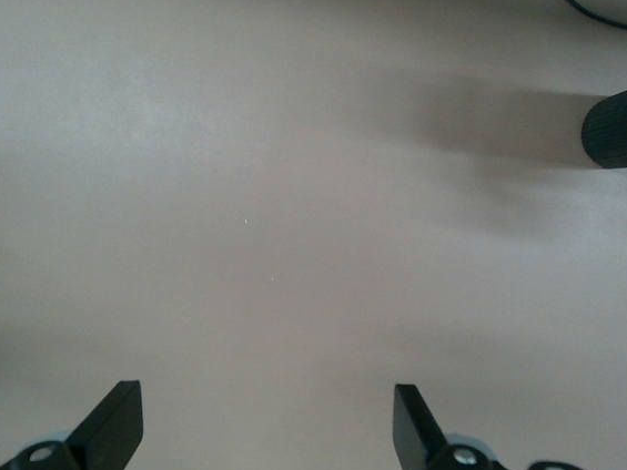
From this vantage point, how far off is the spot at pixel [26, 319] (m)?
0.581 m

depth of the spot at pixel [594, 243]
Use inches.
23.3 in

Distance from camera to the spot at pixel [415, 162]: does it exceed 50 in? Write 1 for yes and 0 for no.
0

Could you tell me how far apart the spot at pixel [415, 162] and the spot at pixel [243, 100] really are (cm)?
24.2 cm

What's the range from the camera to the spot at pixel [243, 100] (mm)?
565 mm

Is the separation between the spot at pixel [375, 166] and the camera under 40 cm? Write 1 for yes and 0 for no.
0

